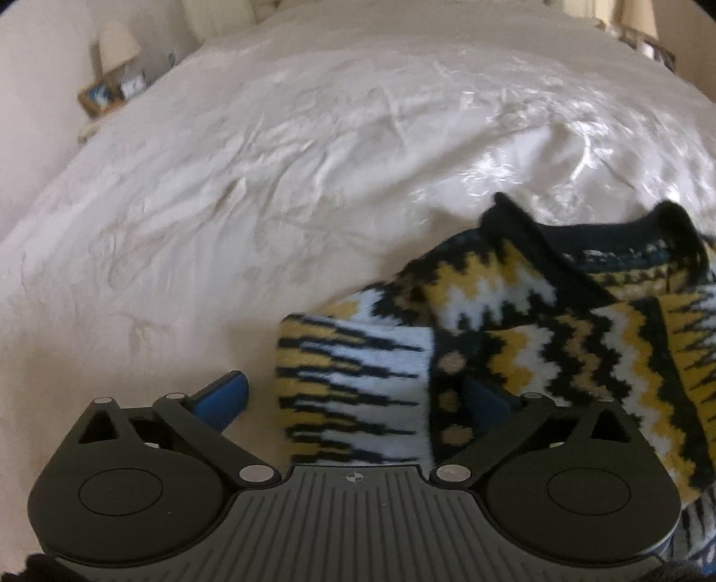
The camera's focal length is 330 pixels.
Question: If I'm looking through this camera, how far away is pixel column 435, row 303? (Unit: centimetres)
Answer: around 14.5 cm

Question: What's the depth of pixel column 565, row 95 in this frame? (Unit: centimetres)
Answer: around 33.0 cm

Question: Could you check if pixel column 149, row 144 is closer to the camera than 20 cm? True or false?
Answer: false

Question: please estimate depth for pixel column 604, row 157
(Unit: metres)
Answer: around 0.223 m

